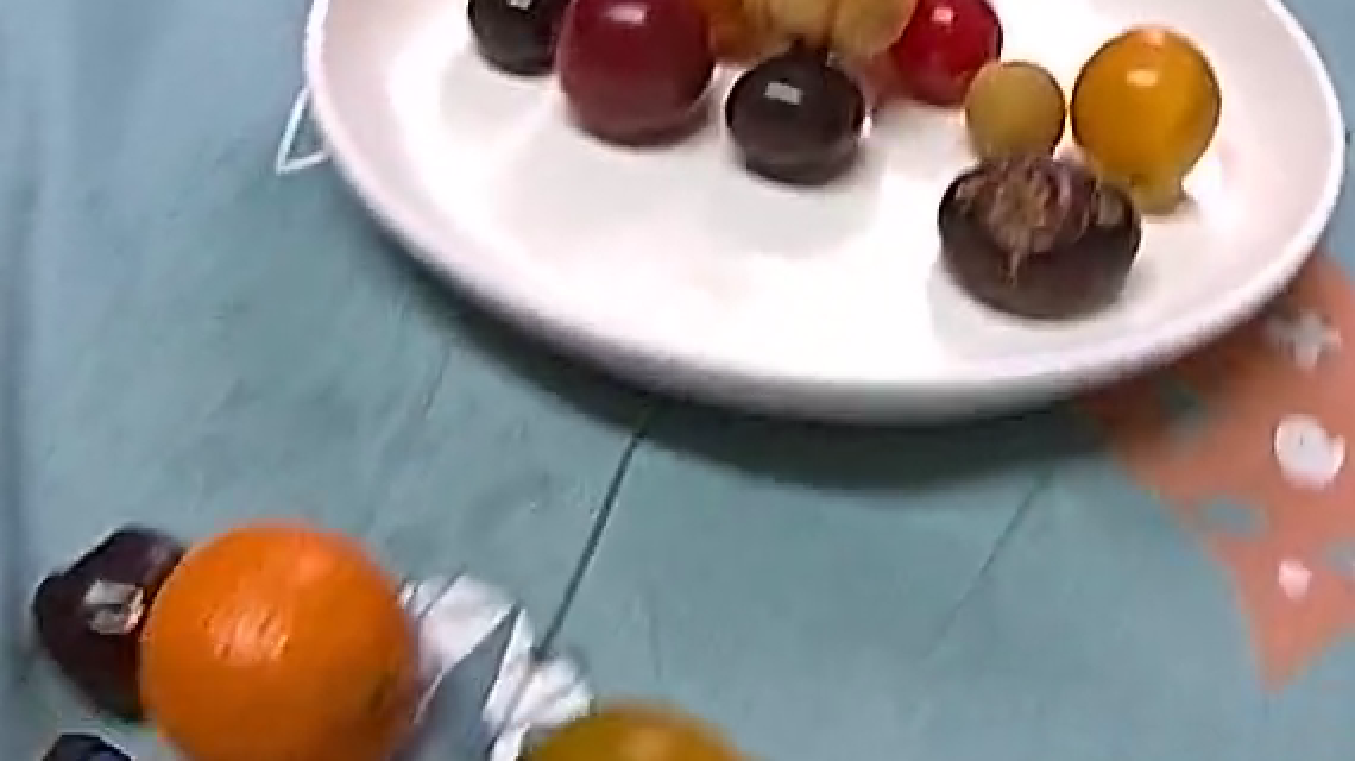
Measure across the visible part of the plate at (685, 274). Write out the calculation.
Actual size ≈ 24.6 cm
Edges: (308, 30), (1336, 196)
Size in pixels = √((1336 - 308)² + (196 - 30)²) = 1041 px
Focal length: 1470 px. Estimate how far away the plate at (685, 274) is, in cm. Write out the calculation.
Depth = focal length · actual size / size in pixels = 1470 · 24.6 / 1041 = 34.7 cm
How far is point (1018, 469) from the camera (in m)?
0.291
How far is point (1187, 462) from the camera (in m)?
0.297
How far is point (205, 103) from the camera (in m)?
0.365
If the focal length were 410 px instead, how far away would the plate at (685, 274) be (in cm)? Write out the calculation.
Depth = focal length · actual size / size in pixels = 410 · 24.6 / 1041 = 9.7 cm
